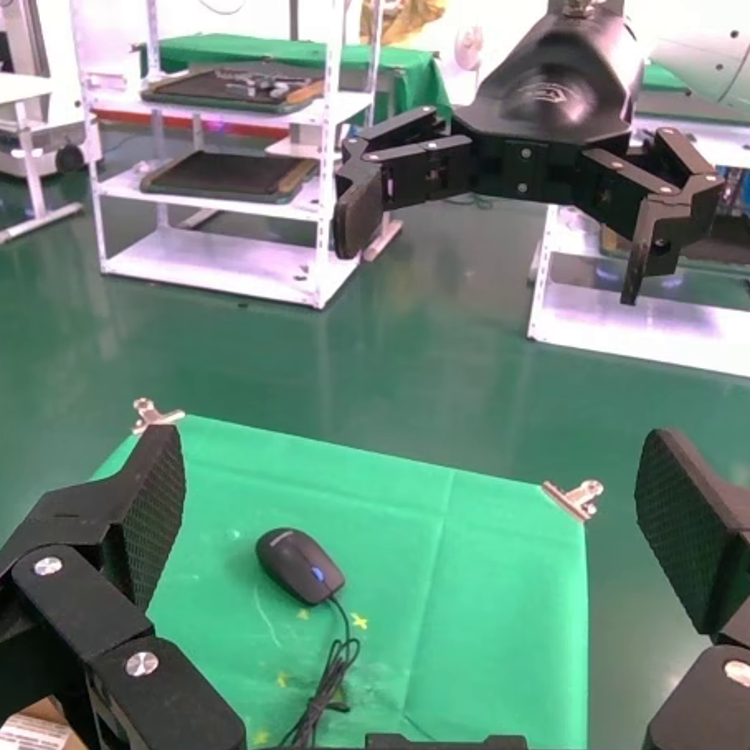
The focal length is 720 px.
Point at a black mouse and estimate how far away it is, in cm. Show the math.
Pixel: (294, 560)
Endpoints: (267, 533), (329, 595)
Apparent size = √((329 − 267)² + (595 − 533)²) = 88 px
True size ≈ 8.7 cm
Distance = focal length × true size / apparent size = 720 × 8.7 / 88 = 71.2 cm
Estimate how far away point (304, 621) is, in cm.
67.4
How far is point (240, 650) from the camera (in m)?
0.65
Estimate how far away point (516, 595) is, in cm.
71.0
